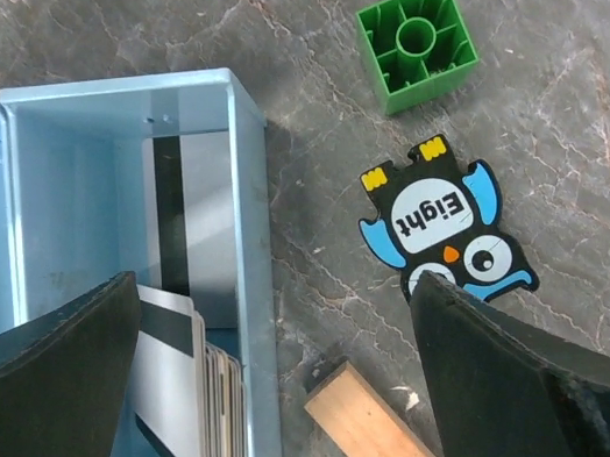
camera range to the point at (297, 307)	22.1 cm.
d(the point at (370, 87), the point at (171, 90))	9.5 cm.
measured depth of the point at (171, 90)	15.1 cm.
